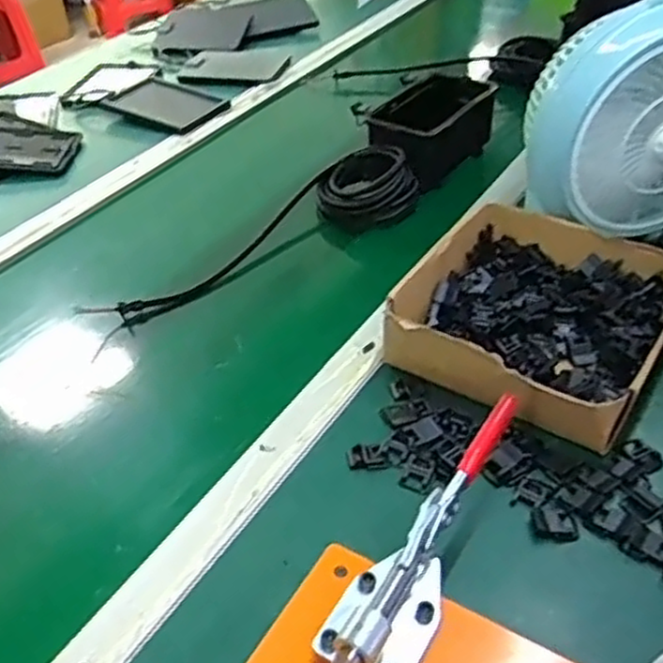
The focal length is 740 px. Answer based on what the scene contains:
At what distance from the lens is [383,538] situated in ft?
1.766

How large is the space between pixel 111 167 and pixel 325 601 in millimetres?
757

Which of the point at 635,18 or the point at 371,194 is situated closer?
the point at 635,18

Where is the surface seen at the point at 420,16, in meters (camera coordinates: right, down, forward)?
(0.182, -0.652, 1.593)

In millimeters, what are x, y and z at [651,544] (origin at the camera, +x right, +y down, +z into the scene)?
(220, 148, 522)

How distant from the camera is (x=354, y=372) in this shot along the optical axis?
66.4cm

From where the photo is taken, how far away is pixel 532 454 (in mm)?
582

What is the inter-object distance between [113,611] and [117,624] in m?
0.012

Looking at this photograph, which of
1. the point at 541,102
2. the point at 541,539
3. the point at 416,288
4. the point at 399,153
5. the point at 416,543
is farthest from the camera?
the point at 399,153

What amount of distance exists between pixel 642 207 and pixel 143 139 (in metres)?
0.657

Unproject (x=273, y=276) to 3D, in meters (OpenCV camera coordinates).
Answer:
(-0.075, -0.070, 0.956)

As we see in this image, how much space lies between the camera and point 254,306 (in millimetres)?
1000

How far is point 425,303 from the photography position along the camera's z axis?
68.0 cm

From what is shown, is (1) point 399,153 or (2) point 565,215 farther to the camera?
(1) point 399,153

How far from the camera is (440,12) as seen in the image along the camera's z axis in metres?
1.610

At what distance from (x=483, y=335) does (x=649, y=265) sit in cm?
17.0

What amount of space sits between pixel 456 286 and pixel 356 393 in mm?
157

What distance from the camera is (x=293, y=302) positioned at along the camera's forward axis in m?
0.979

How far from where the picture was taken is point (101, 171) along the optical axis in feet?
3.243

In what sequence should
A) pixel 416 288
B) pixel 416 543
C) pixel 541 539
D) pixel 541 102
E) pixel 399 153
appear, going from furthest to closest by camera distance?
pixel 399 153 → pixel 541 102 → pixel 416 288 → pixel 541 539 → pixel 416 543

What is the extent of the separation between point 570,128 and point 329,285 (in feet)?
1.208

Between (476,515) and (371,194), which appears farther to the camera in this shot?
(371,194)

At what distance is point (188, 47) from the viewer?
4.288ft
